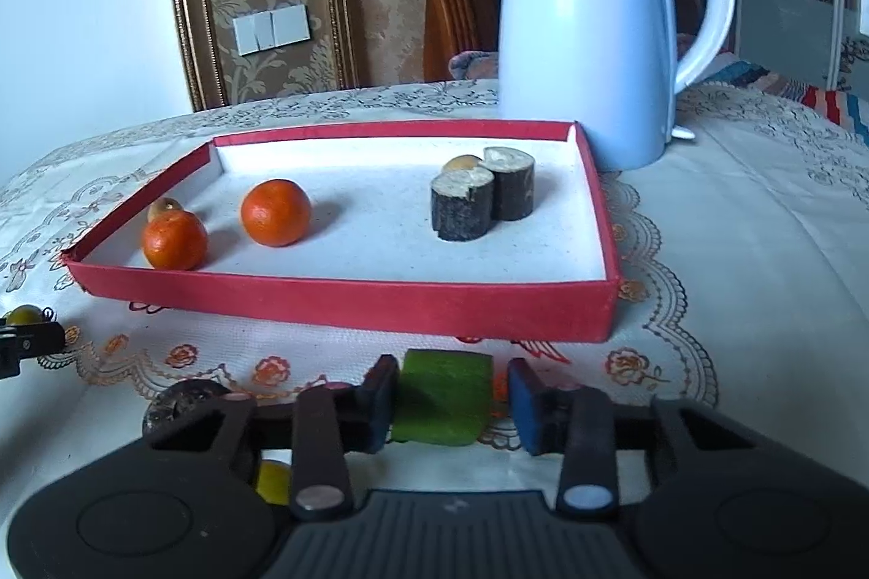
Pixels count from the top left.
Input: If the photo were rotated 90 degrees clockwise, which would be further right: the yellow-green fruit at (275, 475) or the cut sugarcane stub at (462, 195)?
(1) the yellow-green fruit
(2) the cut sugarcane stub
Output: 2
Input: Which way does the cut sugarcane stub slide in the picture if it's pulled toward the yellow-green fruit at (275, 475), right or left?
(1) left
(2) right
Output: 1
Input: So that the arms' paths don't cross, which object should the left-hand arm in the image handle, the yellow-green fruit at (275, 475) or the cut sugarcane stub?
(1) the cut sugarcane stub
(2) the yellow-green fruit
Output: 2
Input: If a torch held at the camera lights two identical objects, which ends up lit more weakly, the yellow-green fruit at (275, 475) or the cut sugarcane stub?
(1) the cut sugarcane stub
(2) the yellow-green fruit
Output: 1
